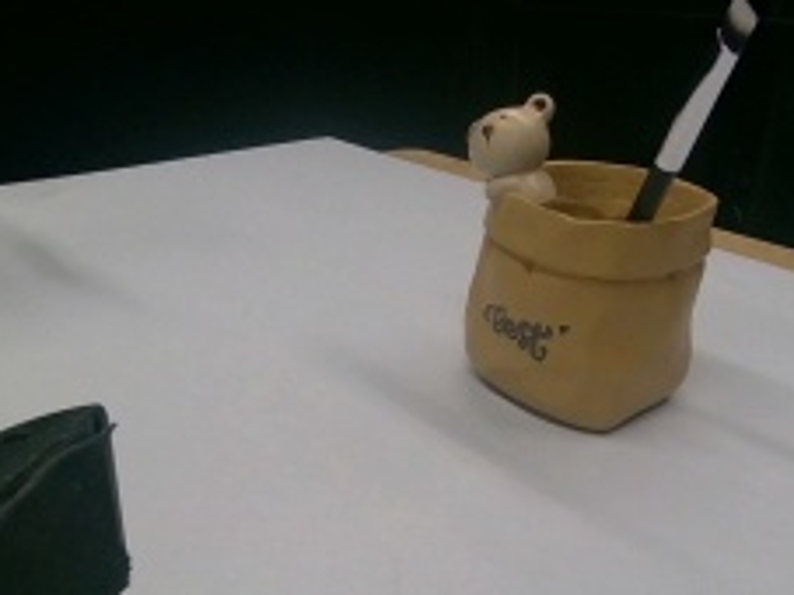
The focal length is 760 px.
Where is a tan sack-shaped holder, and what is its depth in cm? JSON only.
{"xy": [585, 285], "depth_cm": 24.5}
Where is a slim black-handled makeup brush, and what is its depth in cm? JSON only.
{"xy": [739, 22], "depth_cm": 17.5}
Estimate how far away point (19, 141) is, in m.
1.166
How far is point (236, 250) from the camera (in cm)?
43.8
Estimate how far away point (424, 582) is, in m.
0.205
